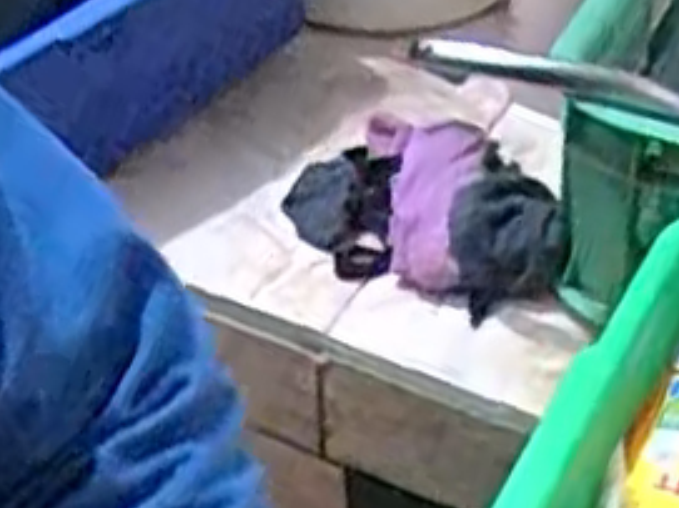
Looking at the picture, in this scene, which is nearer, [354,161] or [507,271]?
[507,271]

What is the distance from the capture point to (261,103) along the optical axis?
905 mm

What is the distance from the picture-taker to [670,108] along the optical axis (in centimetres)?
63.0

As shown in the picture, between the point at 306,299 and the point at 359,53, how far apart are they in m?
0.21

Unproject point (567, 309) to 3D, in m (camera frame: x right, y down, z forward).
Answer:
(0.116, 0.028, 0.732)

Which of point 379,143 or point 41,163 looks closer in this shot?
point 41,163

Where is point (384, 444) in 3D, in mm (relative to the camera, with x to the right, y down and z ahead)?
(23, 96, 735)

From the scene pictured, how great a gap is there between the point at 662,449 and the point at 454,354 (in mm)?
191

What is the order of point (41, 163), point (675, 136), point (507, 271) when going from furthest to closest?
point (507, 271) > point (675, 136) > point (41, 163)

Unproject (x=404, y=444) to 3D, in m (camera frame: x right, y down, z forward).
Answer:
(0.033, 0.095, 0.724)

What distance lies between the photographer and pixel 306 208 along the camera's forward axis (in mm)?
799

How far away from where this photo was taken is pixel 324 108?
2.907ft

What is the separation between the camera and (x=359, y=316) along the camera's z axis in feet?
2.49

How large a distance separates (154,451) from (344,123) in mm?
527

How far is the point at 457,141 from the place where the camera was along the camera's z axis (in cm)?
79.3

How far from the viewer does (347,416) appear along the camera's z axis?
73.6 centimetres

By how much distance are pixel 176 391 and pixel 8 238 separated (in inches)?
2.13

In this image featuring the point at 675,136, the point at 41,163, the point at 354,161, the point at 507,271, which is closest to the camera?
the point at 41,163

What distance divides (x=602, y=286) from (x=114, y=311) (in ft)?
1.40

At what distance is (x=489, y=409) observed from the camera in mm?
702

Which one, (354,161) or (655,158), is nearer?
(655,158)

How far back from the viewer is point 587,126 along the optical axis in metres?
0.66

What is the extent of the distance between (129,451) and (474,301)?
43.0 centimetres
